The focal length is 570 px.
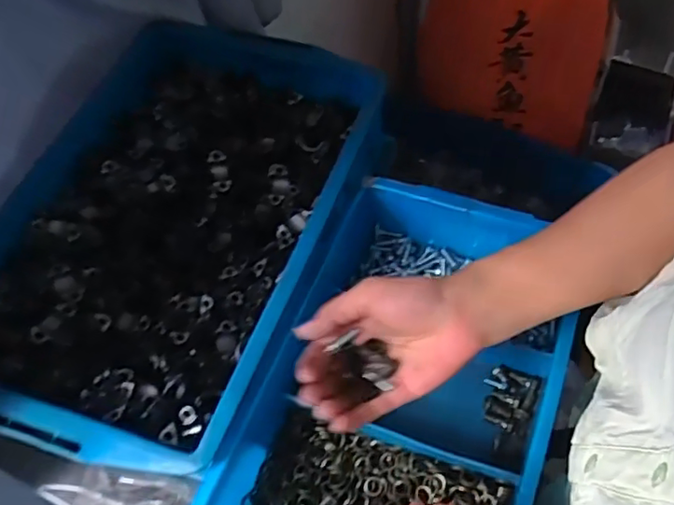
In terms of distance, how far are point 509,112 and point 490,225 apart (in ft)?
3.025

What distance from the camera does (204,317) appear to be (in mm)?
566

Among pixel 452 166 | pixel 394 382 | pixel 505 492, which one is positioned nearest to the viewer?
pixel 394 382

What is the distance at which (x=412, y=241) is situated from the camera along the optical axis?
61.7 centimetres

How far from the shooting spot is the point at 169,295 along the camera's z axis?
1.930ft

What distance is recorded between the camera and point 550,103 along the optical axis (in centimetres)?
134.5

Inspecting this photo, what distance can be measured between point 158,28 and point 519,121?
0.971 m

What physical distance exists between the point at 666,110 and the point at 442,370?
5.243 feet

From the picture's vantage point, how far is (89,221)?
23.29 inches

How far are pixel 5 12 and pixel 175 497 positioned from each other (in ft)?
1.551

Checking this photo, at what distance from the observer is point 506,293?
38.1 centimetres

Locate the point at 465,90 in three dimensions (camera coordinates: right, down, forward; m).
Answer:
(0.304, -0.379, 1.307)

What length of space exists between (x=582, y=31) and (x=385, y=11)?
455 mm

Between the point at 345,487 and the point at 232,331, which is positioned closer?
the point at 345,487

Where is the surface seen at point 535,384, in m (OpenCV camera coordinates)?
(0.188, 0.125, 0.513)

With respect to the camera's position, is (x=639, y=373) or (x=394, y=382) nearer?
(x=639, y=373)

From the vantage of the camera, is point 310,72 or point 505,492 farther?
point 310,72

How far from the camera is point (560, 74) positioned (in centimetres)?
128.4

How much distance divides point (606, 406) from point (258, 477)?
29.8 cm

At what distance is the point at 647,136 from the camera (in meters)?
1.575

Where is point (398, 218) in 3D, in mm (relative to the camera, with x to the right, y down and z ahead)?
(67, -35, 597)

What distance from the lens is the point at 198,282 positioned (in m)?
0.615

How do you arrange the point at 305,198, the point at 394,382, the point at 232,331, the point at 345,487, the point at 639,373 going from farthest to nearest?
the point at 305,198, the point at 232,331, the point at 345,487, the point at 394,382, the point at 639,373
